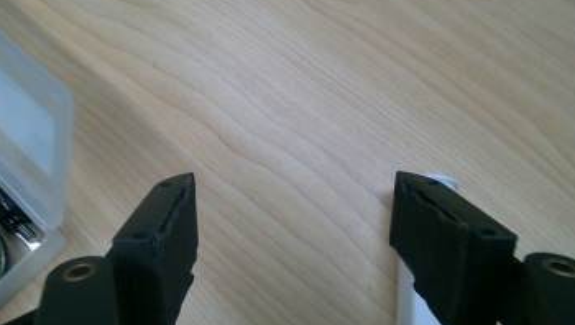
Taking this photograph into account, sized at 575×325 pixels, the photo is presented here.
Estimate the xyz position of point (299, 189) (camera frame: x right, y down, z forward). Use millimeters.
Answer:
(6, 14, 183)

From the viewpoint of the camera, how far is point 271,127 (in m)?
0.194

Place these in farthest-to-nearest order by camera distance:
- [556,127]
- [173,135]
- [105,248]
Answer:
[556,127], [173,135], [105,248]

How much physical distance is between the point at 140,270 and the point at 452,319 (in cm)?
6.3

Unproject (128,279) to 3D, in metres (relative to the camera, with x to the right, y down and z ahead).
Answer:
(-0.030, 0.022, 0.065)

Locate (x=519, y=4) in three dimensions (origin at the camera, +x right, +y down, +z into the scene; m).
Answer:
(0.149, -0.102, 0.242)

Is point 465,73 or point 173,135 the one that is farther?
point 465,73

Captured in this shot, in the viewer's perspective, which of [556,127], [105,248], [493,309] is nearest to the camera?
[493,309]

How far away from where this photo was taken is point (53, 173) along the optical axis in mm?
175

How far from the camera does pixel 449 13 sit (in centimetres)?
23.4

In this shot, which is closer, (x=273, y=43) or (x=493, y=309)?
(x=493, y=309)

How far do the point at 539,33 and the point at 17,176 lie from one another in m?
0.313

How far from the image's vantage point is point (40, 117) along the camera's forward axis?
0.610 feet

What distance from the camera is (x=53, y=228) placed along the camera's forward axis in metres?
0.165

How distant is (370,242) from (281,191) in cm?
5.0

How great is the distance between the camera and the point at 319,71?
8.28 inches

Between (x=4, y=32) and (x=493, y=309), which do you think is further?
(x=4, y=32)

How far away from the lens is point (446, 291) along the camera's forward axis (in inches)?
2.98

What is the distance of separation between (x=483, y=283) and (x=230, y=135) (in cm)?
14.4

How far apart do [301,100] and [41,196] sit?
0.473ft

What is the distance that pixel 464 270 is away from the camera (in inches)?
2.80

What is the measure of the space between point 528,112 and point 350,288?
14.5 cm

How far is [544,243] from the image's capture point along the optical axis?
18.3 cm
